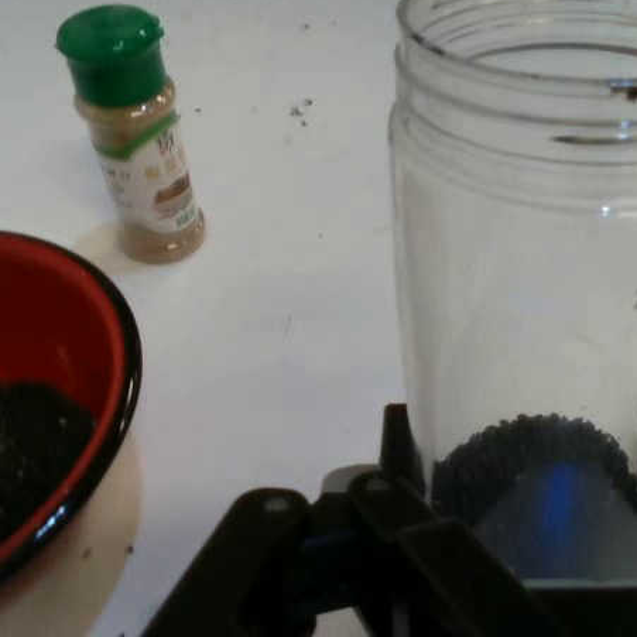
Along its longest axis, the small spice bottle measures 106 mm.
To fit around the small spice bottle, the fingers should spread 34 mm.
From the viewpoint of this photo, the jar @ (591, 110) is 106 mm away.
